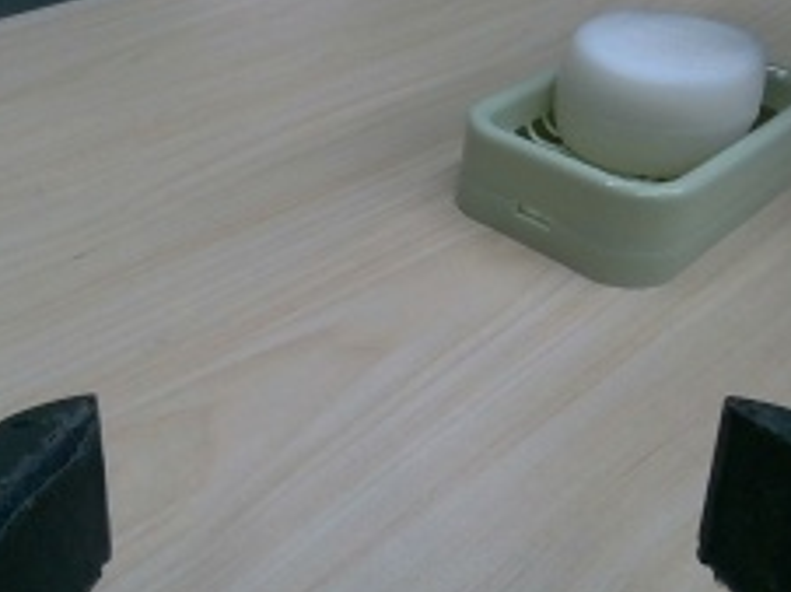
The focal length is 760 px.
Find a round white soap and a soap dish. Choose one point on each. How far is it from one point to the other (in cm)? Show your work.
Round white soap: pixel (663, 75), depth: about 23.9 cm
Soap dish: pixel (624, 225), depth: about 23.6 cm
Gap in the image plane: about 5.0 cm
Depth gap = 23.9 - 23.6 = 0.3 cm
Straight-line distance = sqrt(gap in the image plane^2 + depth gap^2) = sqrt(5.0^2 + 0.3^2) = 5.0 cm
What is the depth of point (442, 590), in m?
0.175
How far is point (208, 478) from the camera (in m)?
0.199
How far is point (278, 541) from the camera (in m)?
0.185
